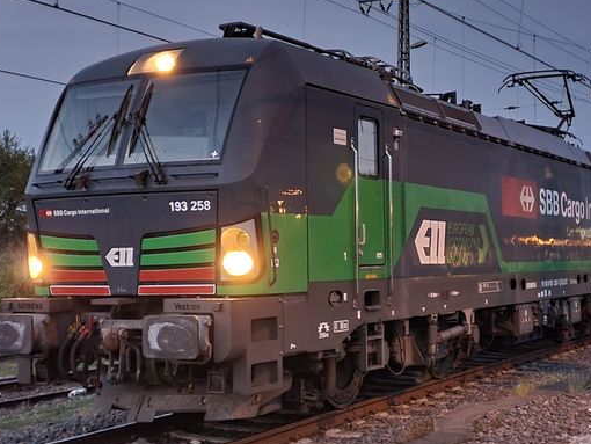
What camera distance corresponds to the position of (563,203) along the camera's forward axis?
1421cm

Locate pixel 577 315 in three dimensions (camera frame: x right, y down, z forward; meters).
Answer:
(5.00, 1.66, 14.97)

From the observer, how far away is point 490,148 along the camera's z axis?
37.8ft

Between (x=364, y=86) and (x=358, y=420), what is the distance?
3.51 m

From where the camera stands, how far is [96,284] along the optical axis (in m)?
7.56

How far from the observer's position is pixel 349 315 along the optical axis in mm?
8148

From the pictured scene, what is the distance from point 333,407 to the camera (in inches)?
360

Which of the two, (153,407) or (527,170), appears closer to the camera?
(153,407)

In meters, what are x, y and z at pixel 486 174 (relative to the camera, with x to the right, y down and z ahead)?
(2.55, -0.64, 11.30)

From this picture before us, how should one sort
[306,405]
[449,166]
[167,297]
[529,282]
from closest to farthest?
1. [167,297]
2. [306,405]
3. [449,166]
4. [529,282]

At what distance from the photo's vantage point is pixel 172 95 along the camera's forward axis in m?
7.58

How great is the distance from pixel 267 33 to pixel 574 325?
36.7 ft

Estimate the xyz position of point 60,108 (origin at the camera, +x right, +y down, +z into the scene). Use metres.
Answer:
(-2.30, -1.11, 8.35)

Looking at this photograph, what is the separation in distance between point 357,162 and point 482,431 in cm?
295

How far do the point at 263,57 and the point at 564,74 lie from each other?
11.5 metres

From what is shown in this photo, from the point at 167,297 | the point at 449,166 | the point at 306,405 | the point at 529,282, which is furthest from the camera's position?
the point at 529,282

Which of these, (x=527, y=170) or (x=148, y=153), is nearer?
(x=148, y=153)

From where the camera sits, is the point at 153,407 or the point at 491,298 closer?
the point at 153,407

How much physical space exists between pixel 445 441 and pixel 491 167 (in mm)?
4668

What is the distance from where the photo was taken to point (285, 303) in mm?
7245

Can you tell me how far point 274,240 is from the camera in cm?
714

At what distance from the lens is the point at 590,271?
50.2 ft

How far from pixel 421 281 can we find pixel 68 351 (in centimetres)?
394
